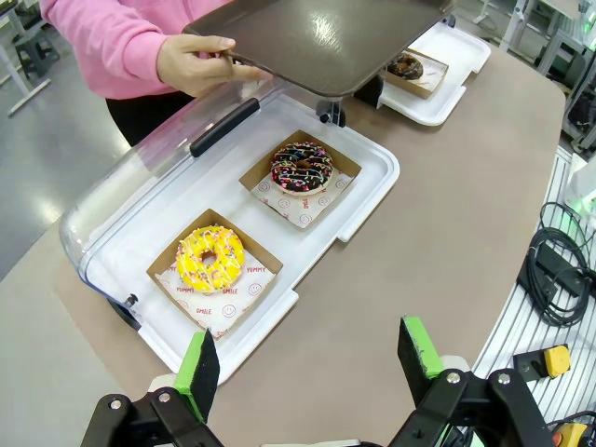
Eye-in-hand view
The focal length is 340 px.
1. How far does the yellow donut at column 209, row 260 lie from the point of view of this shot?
44.0 cm
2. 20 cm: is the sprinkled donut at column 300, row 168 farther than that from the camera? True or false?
true
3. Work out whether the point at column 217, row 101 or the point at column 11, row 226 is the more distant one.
the point at column 11, row 226
